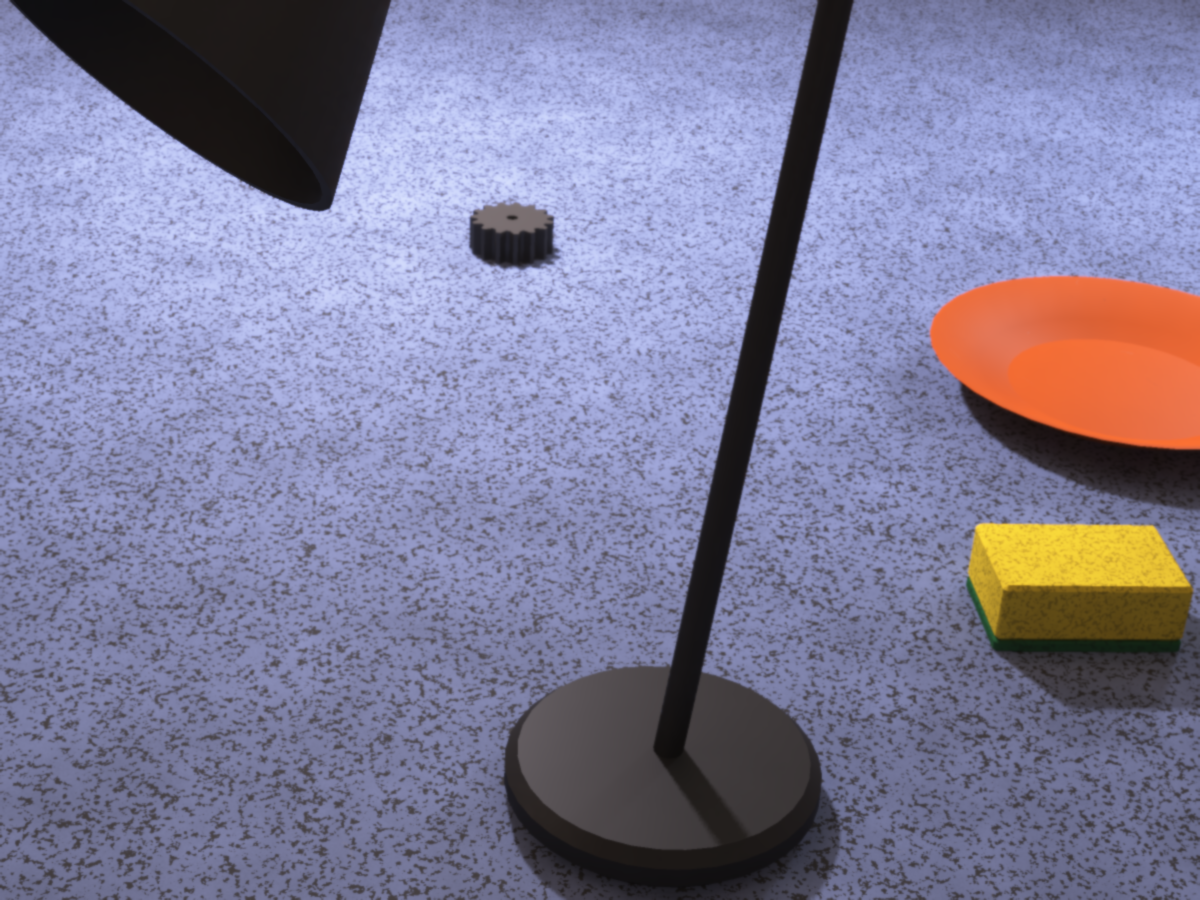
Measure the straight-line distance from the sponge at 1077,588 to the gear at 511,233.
48.5 cm

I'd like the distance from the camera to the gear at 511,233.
118.0 cm

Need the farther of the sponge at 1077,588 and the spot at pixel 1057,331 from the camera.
the spot at pixel 1057,331

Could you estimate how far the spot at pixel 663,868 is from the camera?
68.2 cm

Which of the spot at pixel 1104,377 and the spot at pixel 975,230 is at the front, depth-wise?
the spot at pixel 1104,377

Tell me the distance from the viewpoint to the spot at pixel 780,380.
106.3 cm

